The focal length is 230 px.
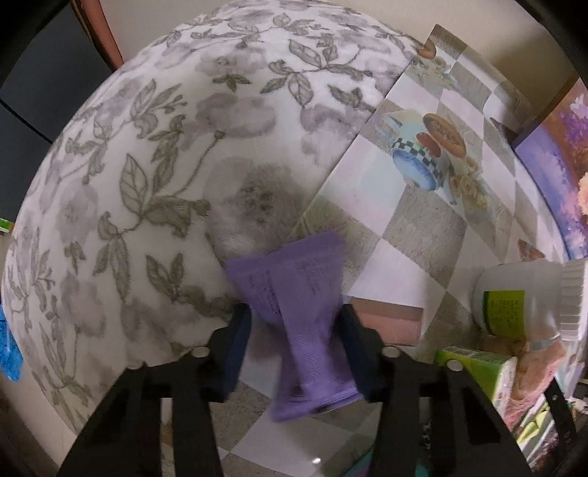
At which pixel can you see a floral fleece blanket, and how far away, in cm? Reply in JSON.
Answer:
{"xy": [147, 184], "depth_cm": 13.0}

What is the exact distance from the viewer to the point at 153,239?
0.412ft

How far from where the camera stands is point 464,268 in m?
0.14

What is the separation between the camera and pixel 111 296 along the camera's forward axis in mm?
118

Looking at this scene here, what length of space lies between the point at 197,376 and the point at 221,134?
14.7cm

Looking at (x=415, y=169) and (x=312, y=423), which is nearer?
(x=312, y=423)

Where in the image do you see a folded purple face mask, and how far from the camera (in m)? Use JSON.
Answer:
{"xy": [287, 272], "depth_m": 0.107}

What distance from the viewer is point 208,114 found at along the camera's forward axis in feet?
0.46

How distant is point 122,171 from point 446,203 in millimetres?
254

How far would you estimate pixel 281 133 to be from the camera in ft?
0.46

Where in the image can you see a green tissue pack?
[474, 371]

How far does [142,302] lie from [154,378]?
7.7 centimetres

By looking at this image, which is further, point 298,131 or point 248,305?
point 298,131

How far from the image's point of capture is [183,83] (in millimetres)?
144

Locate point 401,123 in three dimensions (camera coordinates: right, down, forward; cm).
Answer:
(9.1, -10.8, 15.0)

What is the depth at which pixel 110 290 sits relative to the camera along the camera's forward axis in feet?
0.39

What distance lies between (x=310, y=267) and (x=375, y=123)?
12.8 cm

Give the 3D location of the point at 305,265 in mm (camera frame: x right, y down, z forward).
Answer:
(6, 7, 107)

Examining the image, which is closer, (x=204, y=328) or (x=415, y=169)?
(x=204, y=328)

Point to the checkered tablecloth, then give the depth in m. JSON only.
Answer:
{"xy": [423, 228], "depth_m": 0.139}

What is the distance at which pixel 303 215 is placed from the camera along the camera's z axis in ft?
0.44
